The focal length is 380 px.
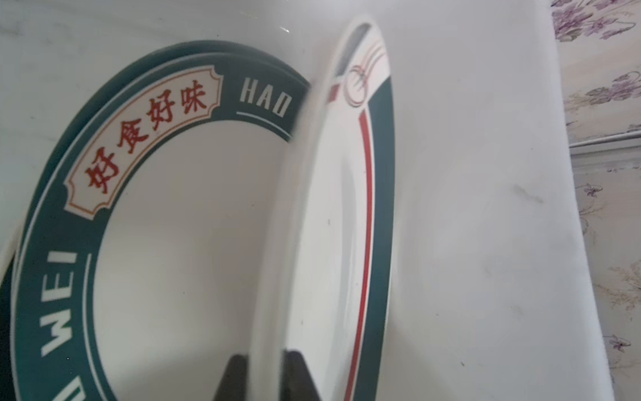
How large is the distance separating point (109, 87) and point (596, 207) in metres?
0.829

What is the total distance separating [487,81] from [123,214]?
17.2 centimetres

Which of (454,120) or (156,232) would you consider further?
(454,120)

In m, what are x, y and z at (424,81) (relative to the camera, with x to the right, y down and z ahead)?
(0.054, -0.061, 0.209)

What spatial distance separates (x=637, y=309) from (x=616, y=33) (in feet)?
1.621

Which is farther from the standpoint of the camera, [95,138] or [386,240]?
[386,240]

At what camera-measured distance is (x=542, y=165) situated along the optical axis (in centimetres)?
18.0

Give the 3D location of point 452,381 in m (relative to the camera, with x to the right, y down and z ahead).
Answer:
(0.062, 0.082, 0.209)

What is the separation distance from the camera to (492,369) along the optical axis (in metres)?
0.196

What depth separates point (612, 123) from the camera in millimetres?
636

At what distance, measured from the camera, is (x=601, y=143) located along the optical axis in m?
0.712

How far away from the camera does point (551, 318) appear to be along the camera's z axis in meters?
0.179

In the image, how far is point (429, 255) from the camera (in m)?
0.214

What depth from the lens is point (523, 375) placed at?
187mm

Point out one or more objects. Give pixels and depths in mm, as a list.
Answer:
- green-lettered plate (49, 290): 111 mm
- bin wall (469, 113): 196 mm

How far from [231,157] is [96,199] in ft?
0.203

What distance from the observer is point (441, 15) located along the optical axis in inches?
7.95

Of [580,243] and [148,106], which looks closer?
[148,106]
